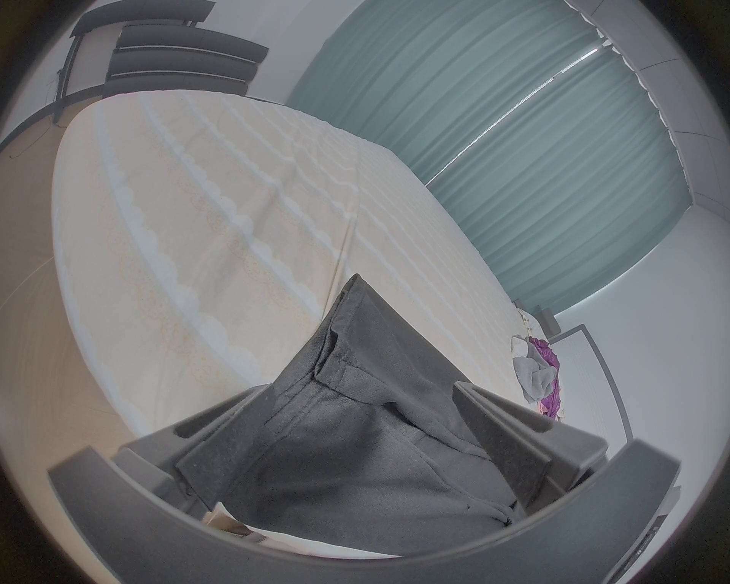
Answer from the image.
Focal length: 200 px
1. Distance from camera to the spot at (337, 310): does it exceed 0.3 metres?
no
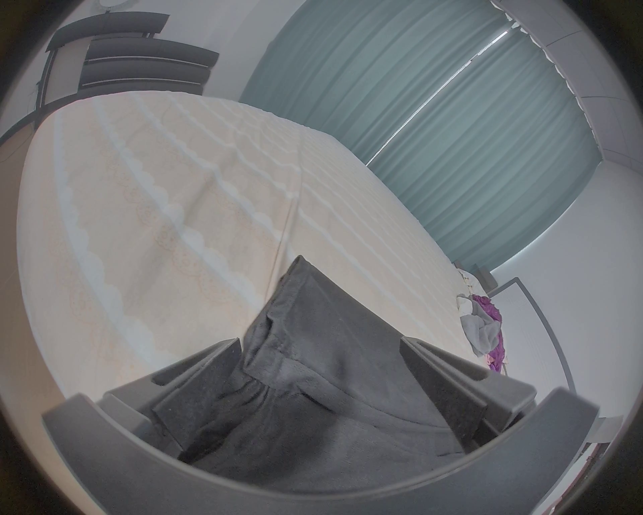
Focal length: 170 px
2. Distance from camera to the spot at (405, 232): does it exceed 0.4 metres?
yes
